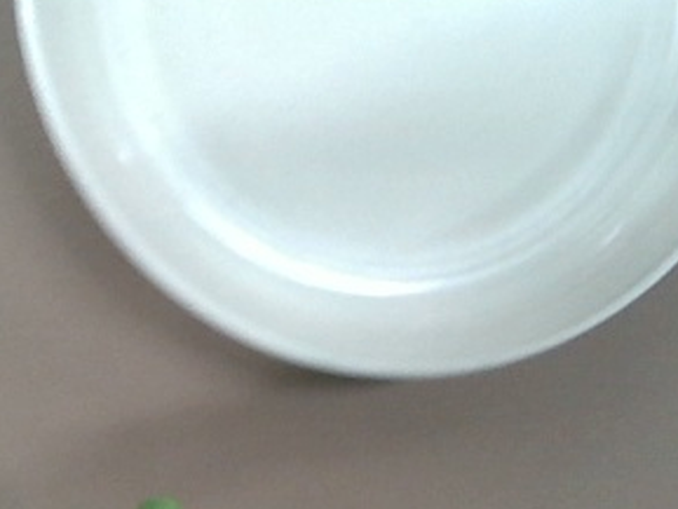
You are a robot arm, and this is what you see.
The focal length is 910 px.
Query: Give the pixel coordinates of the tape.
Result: I can't see the tape here.
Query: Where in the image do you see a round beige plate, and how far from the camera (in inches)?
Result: <411, 31>, 9.6 in
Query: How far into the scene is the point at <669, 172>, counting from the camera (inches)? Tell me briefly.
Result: 10.1 in.
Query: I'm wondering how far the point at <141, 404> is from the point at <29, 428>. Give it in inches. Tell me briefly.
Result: Approximately 1.2 in.
